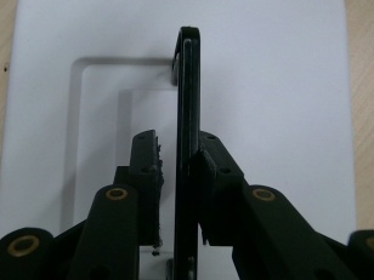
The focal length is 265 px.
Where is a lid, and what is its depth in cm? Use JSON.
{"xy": [269, 80], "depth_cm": 15.2}
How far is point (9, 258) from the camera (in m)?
0.052
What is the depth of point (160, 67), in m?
0.148
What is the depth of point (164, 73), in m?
0.147
